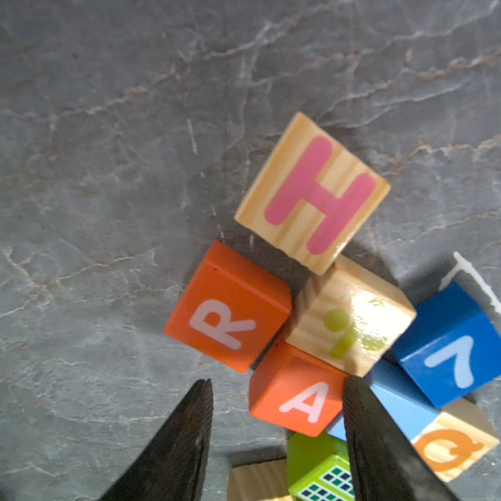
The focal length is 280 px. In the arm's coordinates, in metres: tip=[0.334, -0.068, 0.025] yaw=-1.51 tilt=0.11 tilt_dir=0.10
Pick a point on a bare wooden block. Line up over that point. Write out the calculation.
Bare wooden block: pixel (352, 315)
Spot straight below the gripper: (278, 397)
Offset right in the picture ≈ 0.022 m
Offset up in the picture ≈ 0.031 m
Picture right, in the arm's axes = (cos(yaw), sin(yaw)) = (cos(-1.51), sin(-1.51)) = (0.061, -0.998)
Picture up, in the arm's axes = (-sin(yaw), cos(yaw)) = (0.998, 0.061)
Move = offset right × picture right + offset up × picture up = 0.022 × (0.061, -0.998) + 0.031 × (0.998, 0.061) = (0.032, -0.020) m
Target = tip + move = (0.334, -0.068) + (0.032, -0.020) = (0.366, -0.088) m
Distance to move = √(0.032² + (-0.020)²) = 0.038 m
Lined up to begin with (within 0.02 m)? 0.038 ≥ 0.02, so no
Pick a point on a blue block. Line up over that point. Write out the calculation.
Blue block: pixel (452, 353)
Spot straight below the gripper: (278, 397)
Offset right in the picture ≈ 0.055 m
Offset up in the picture ≈ 0.017 m
Picture right, in the arm's axes = (cos(yaw), sin(yaw)) = (cos(-1.51), sin(-1.51)) = (0.061, -0.998)
Picture up, in the arm's axes = (-sin(yaw), cos(yaw)) = (0.998, 0.061)
Move = offset right × picture right + offset up × picture up = 0.055 × (0.061, -0.998) + 0.017 × (0.998, 0.061) = (0.020, -0.054) m
Target = tip + move = (0.334, -0.068) + (0.020, -0.054) = (0.354, -0.122) m
Distance to move = √(0.020² + (-0.054)²) = 0.058 m
Lined up to begin with (within 0.02 m)? 0.058 ≥ 0.02, so no
